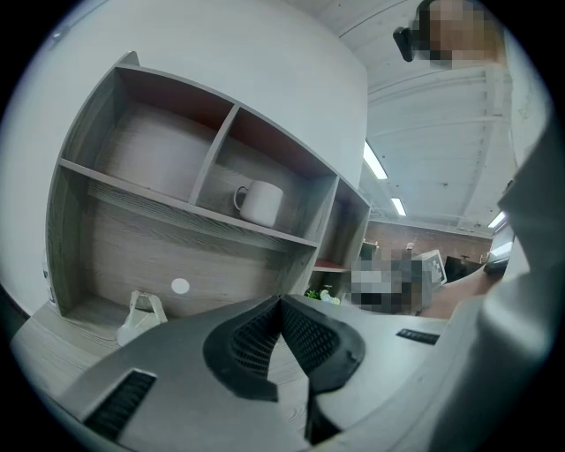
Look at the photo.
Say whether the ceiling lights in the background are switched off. No, they are lit.
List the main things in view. Shelving unit, white mug, gripper, white object on the lower shelf, ceiling lights, brick wall
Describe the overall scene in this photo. A wide-angle view shows a gray wood-grain shelving unit against a white wall, with a white mug in one of its compartments. The dark, textured fingers of a gripper are at the bottom of the view. On the right, the room opens out to a white ceiling with bright lights and a brick wall in the background.
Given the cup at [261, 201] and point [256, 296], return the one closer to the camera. The cup at [261, 201].
